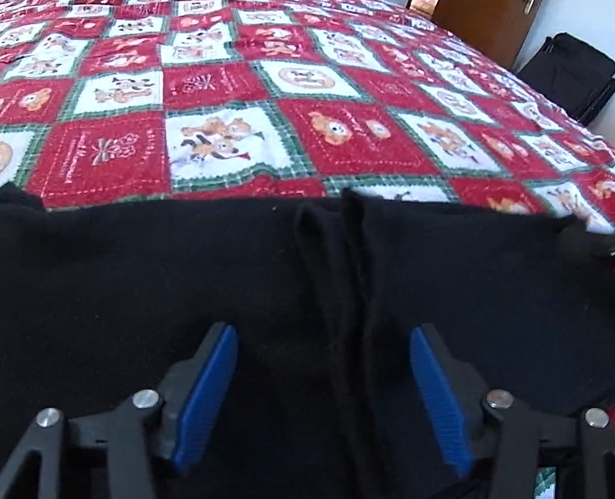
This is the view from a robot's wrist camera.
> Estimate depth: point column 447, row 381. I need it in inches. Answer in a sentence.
Seen from the camera, point column 447, row 381 lies at a depth of 3.1 in.
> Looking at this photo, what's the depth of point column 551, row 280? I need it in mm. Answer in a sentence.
Looking through the camera, point column 551, row 280 is about 165 mm away.
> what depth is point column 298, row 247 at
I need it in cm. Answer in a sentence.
Point column 298, row 247 appears at a camera distance of 14.3 cm.
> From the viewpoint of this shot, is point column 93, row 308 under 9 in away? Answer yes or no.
Yes.
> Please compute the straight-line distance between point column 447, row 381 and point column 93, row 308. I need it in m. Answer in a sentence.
The vector from point column 447, row 381 to point column 93, row 308 has a length of 0.114 m.
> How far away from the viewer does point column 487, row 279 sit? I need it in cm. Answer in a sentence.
Seen from the camera, point column 487, row 279 lies at a depth of 15.6 cm.
